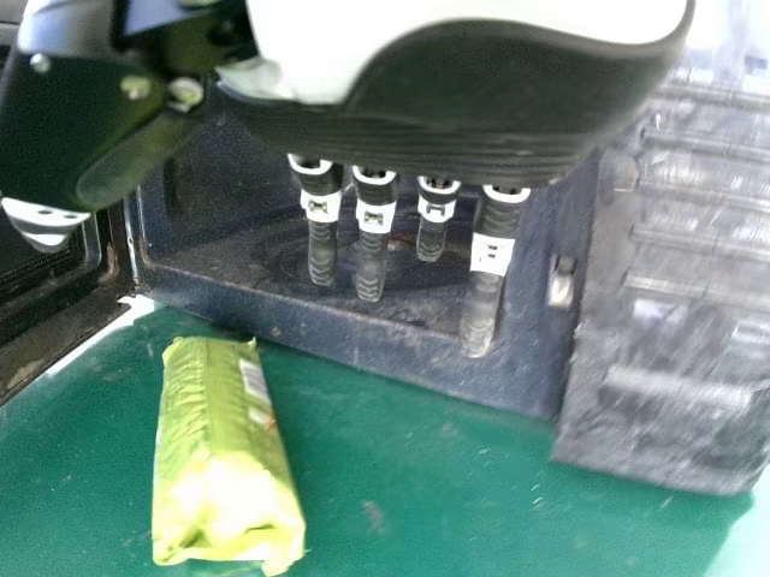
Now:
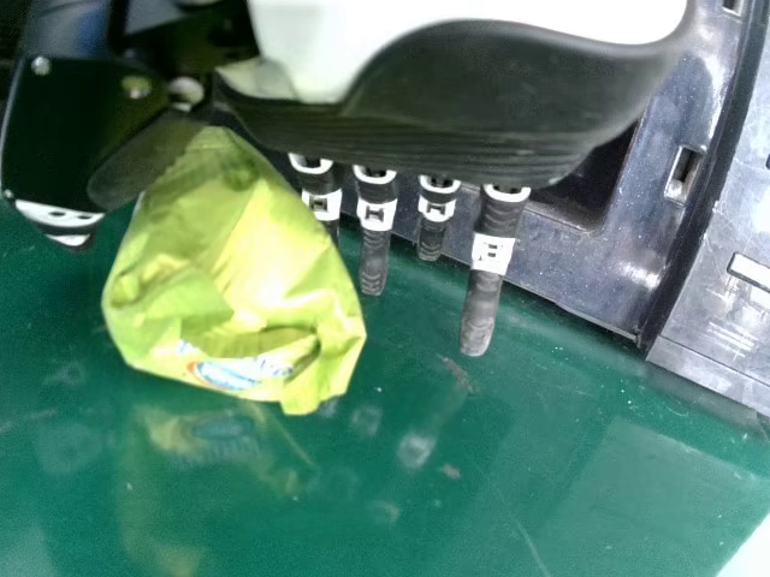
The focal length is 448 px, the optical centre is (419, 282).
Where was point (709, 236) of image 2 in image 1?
[576, 362]
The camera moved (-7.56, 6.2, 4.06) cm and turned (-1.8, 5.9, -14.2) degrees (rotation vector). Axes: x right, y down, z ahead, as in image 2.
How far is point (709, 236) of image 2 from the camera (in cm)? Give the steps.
In image 1: (576, 362)
Lens distortion: too large to triangulate
Depth by eye ≈ 15.8 cm
